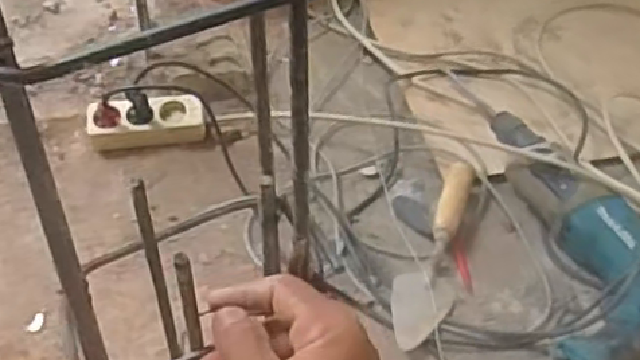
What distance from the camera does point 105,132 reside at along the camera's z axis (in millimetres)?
1125

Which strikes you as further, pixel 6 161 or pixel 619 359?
pixel 6 161

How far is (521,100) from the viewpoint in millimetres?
1199

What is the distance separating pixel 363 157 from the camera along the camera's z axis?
112.1cm

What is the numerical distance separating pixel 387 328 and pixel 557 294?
0.212 meters

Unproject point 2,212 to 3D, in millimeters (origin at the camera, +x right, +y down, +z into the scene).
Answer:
(-406, 40, 1087)

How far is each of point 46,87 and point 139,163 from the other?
7.62 inches

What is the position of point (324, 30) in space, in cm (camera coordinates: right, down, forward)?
(0.8, -23.8, 131.1)

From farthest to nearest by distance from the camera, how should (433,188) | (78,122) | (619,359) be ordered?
(78,122)
(433,188)
(619,359)

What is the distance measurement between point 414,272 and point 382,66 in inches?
14.74

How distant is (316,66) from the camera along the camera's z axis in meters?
1.250

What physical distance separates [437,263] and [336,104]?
12.52 inches

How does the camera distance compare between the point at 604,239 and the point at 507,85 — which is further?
the point at 507,85

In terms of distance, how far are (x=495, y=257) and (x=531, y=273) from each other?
0.048 m

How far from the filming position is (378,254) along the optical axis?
104.2 cm

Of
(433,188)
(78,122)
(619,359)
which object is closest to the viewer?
(619,359)

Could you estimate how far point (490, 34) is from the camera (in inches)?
52.13

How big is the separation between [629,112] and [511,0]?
0.332m

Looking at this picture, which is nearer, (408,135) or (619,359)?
(619,359)

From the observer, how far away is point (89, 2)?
1324mm

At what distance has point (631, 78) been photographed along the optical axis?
126.1cm

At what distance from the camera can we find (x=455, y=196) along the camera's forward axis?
1042mm

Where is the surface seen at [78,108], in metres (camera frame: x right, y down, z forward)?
(-0.340, -0.103, 1.184)
